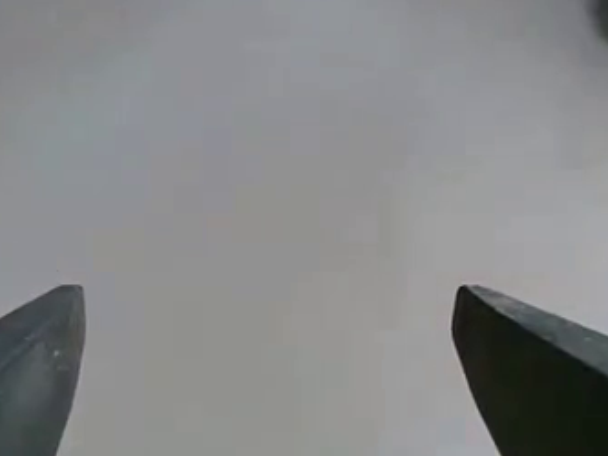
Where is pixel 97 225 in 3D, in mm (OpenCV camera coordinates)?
(-92, -1, 256)

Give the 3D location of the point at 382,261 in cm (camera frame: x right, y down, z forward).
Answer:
(3.7, 1.6, 29.8)

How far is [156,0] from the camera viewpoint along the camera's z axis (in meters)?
0.241

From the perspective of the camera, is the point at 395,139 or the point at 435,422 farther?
the point at 435,422

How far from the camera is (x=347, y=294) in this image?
29.7cm

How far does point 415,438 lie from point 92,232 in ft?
0.663

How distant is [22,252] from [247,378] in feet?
0.402

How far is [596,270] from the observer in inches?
13.16

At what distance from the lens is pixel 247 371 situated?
292 millimetres

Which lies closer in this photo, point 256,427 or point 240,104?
point 240,104

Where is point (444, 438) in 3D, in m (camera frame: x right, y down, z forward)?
(0.075, 0.114, 0.333)

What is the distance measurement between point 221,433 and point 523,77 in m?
0.227

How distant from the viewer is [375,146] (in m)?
0.283

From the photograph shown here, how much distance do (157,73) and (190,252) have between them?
0.266ft

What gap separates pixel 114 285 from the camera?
0.865 feet

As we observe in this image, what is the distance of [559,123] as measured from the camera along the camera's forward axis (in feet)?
1.006

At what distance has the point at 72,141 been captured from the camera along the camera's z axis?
24.4cm

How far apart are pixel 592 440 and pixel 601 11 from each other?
0.908ft

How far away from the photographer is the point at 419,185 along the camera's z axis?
0.963ft

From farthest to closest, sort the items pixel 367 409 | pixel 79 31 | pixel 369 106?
pixel 367 409 → pixel 369 106 → pixel 79 31

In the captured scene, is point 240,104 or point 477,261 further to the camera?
point 477,261

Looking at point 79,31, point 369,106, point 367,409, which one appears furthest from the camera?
point 367,409

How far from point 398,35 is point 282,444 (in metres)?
0.208
